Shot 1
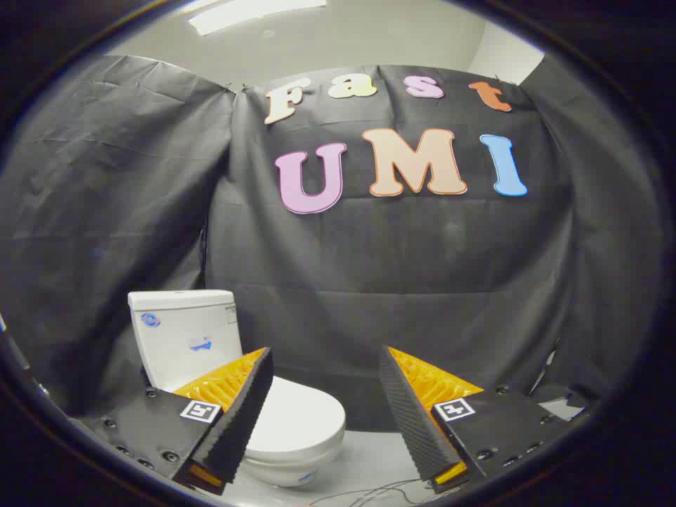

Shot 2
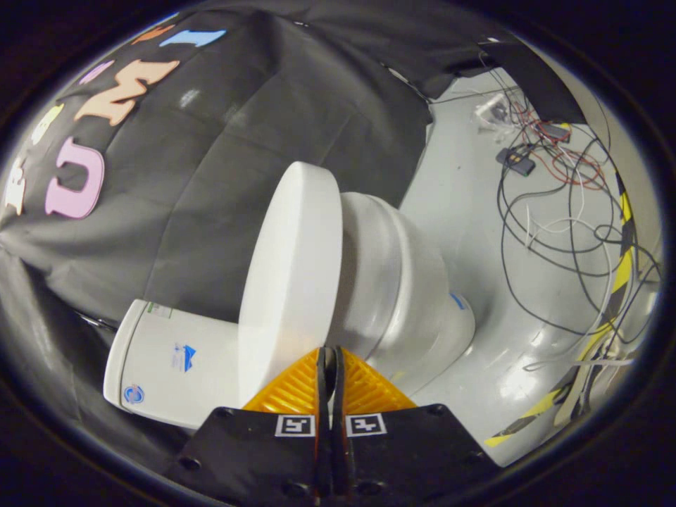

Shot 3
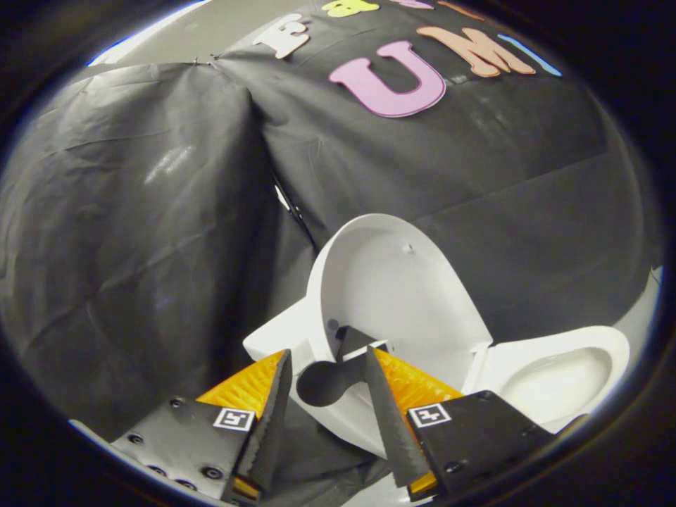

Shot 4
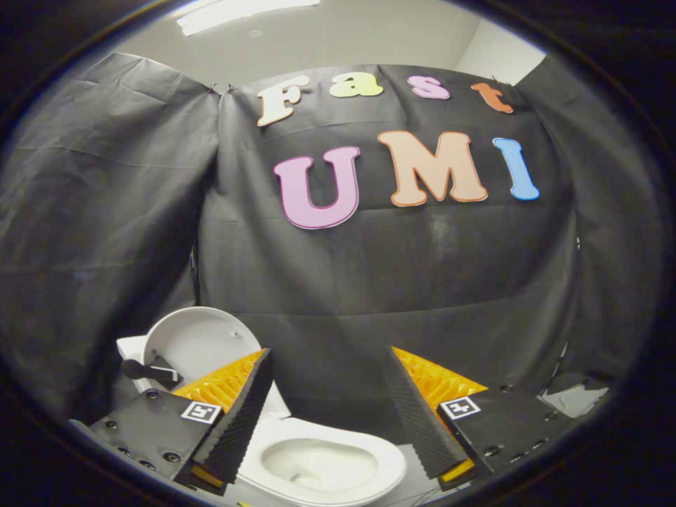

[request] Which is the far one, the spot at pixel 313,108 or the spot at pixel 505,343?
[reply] spot at pixel 313,108
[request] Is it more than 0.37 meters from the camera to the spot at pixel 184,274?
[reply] yep
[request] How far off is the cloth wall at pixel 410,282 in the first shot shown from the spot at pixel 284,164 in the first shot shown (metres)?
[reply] 0.721
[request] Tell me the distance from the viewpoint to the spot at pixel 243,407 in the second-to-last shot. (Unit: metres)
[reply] 0.073
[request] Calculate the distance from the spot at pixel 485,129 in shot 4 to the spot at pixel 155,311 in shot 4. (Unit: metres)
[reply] 1.429
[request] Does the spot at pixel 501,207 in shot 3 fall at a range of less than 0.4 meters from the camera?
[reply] nope
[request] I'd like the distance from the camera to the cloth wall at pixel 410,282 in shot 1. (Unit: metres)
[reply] 0.730
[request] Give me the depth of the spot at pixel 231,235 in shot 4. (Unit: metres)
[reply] 0.773
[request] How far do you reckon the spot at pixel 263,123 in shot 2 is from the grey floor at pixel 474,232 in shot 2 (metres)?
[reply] 0.701
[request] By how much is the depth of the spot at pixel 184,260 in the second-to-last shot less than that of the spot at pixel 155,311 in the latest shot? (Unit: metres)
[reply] 0.163
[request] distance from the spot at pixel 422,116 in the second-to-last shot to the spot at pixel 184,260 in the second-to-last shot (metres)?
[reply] 0.722
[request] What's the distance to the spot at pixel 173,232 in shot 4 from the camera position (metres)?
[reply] 0.664
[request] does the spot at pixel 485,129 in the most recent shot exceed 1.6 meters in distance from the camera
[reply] nope
